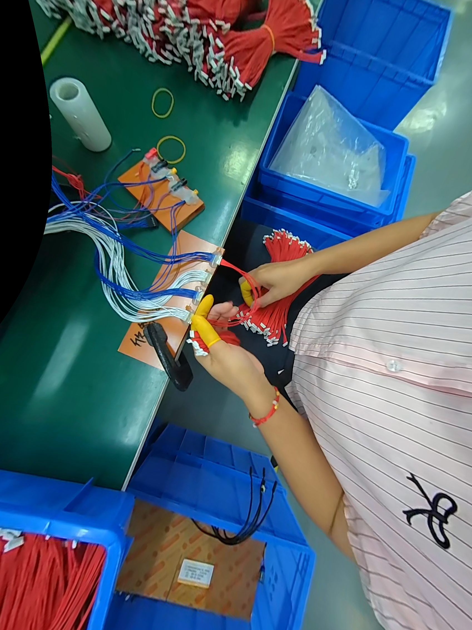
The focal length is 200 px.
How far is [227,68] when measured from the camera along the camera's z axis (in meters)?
0.320

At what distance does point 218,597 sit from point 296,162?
4.430 feet

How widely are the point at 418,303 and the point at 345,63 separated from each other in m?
1.116

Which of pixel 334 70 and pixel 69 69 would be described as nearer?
pixel 69 69

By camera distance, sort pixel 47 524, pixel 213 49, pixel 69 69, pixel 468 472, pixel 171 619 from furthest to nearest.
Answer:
pixel 171 619, pixel 69 69, pixel 213 49, pixel 47 524, pixel 468 472

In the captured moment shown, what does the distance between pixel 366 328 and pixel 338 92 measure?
3.675 feet

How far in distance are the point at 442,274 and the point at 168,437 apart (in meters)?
0.932

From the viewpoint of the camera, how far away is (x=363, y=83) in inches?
31.49

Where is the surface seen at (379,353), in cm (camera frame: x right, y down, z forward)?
(15.9, 4.2, 22.7)

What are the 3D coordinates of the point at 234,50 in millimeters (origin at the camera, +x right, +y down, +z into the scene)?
(-3, -411, 318)

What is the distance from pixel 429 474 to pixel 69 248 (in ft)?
1.543

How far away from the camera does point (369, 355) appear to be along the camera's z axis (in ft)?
0.763

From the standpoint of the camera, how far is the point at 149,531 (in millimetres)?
615

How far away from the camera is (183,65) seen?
1.180 feet

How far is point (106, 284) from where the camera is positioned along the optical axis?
11.25 inches

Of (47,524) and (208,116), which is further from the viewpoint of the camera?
(208,116)

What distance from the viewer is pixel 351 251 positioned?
362mm

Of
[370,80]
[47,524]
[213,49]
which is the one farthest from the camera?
[370,80]

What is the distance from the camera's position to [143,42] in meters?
0.340

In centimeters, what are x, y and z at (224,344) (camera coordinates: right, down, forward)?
(-1.6, 3.9, 27.2)

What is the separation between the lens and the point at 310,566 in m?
0.512

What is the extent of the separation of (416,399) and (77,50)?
75.5 cm

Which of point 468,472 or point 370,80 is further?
point 370,80
